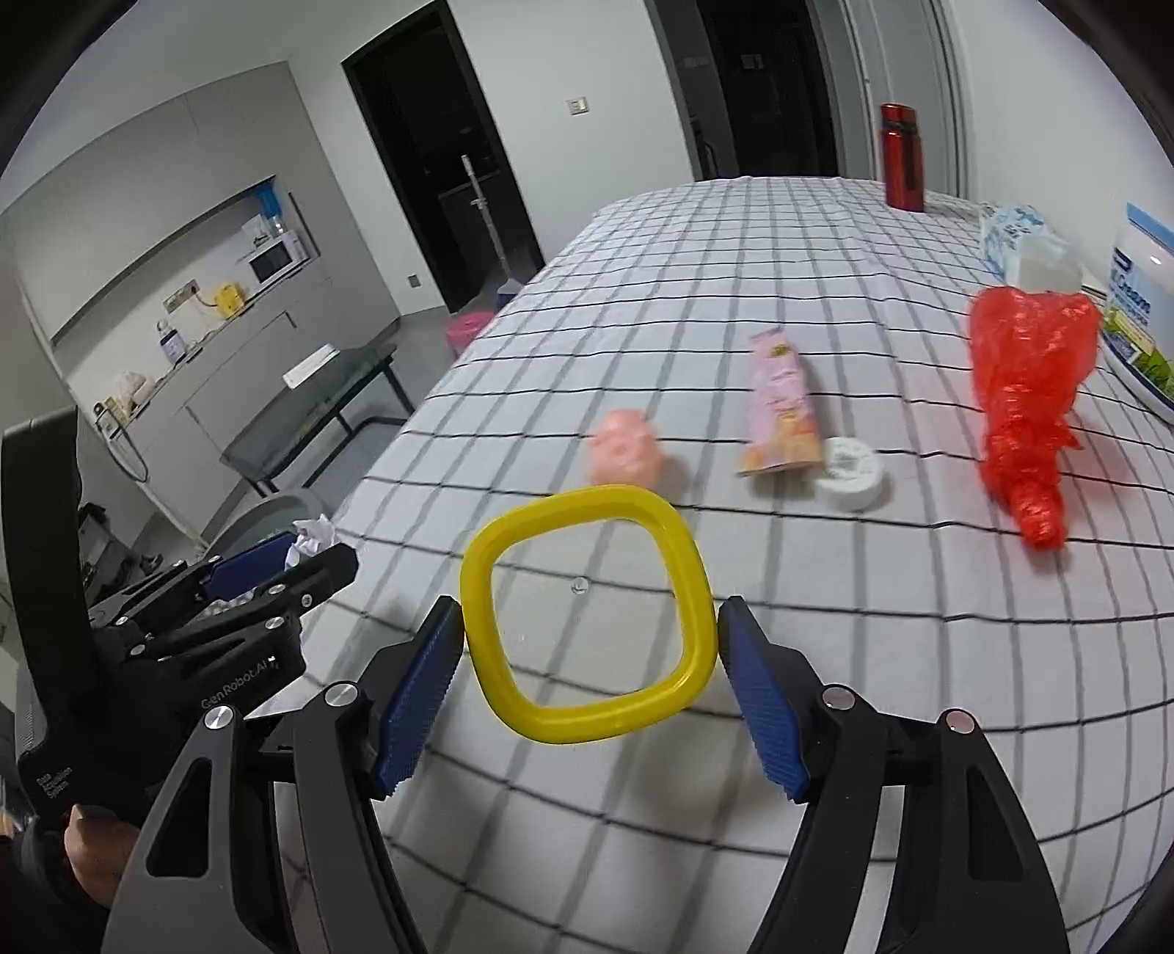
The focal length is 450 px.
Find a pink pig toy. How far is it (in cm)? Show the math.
Position in the image: (628, 456)
Edges: (584, 445), (665, 452)
Apparent span = sqrt((665 - 584)^2 + (452 - 445)^2) = 81 px
True span: about 3.9 cm
Distance = focal length * true span / apparent span = 450 * 3.9 / 81 = 21.7 cm
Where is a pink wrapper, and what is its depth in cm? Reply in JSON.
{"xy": [781, 400], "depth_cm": 20.6}
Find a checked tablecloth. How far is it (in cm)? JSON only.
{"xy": [734, 257], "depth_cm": 41.1}
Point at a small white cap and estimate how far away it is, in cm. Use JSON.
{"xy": [851, 481], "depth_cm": 17.9}
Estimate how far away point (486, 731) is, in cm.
16.0
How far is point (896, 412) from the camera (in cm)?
21.1
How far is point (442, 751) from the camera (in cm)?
15.7
